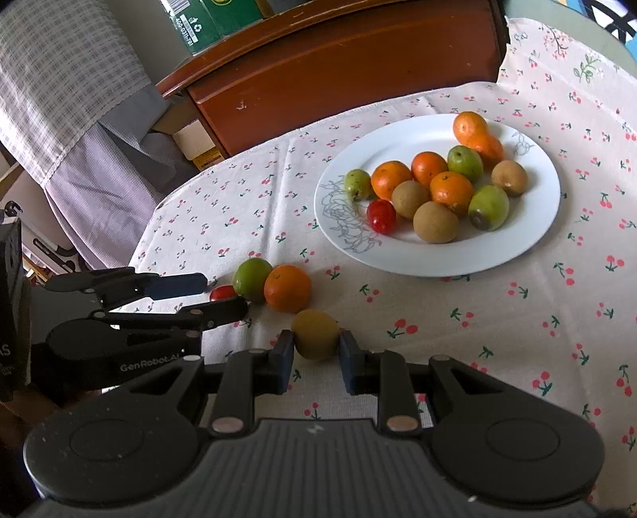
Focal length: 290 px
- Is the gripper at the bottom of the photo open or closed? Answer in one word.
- Open
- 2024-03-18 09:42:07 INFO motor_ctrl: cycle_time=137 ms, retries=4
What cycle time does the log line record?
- The log line records a cycle time of 137 ms.
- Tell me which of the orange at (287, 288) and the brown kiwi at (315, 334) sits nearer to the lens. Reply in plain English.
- Depth-wise, of the orange at (287, 288) and the brown kiwi at (315, 334), the nearer is the brown kiwi.
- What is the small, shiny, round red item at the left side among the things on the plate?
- It looks like a small tomato.
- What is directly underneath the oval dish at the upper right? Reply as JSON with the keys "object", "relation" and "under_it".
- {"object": "oval dish", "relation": "on", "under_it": "tablecloth"}
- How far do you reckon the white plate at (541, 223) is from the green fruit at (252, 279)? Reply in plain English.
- The 3D distance between the white plate at (541, 223) and the green fruit at (252, 279) comes to 8.0 in.
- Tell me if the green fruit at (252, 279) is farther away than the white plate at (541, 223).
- Yes
